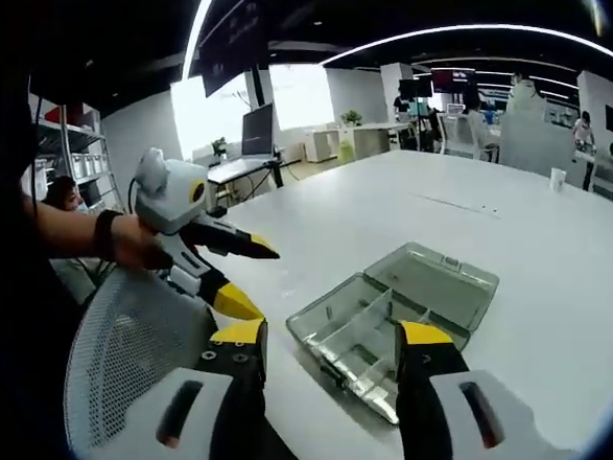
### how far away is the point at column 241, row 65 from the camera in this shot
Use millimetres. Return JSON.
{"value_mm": 660}

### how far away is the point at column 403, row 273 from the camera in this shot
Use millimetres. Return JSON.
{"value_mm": 277}

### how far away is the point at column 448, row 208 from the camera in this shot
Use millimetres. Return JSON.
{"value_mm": 460}

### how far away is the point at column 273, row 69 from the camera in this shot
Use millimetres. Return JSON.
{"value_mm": 4054}

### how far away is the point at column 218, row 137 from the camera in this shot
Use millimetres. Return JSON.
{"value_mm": 3885}

